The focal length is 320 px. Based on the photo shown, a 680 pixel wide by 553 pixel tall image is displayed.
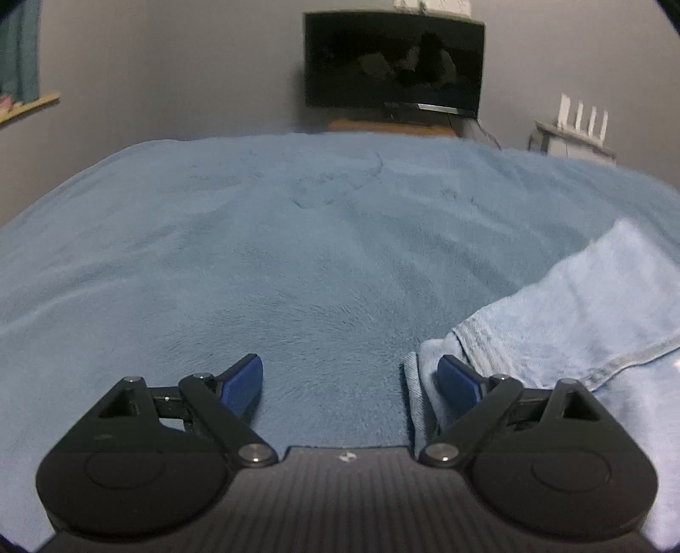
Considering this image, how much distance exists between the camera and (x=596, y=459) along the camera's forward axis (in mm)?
46

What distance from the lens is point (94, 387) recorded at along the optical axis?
0.166 metres

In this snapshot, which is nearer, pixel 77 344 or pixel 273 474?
pixel 273 474

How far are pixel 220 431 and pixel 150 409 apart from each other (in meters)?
0.025

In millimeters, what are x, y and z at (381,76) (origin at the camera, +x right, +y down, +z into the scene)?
(134, -829, 1056)

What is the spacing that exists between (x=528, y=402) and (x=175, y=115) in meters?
1.950

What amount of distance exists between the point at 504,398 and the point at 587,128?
1625mm

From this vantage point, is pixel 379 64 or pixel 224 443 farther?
pixel 379 64

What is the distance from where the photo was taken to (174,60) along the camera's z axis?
3.971 feet

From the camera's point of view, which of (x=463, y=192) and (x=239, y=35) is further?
(x=239, y=35)

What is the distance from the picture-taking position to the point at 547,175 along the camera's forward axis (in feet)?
1.532

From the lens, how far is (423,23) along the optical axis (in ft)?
2.899

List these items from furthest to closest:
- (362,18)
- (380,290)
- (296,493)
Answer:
1. (362,18)
2. (380,290)
3. (296,493)

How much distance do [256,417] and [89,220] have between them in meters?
0.422

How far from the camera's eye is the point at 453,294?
25.2cm

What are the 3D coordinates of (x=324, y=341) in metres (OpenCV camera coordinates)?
(-0.016, 0.037, 0.213)

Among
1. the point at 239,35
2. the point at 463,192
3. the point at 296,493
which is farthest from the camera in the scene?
the point at 239,35

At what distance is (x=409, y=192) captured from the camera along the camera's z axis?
383 millimetres

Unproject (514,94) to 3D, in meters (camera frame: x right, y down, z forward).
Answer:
(0.724, -0.838, 1.063)

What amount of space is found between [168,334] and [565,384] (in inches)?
9.63

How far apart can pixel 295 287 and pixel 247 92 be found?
4.879 feet

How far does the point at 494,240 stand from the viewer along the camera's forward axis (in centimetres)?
31.4

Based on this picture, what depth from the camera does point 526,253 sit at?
11.80 inches
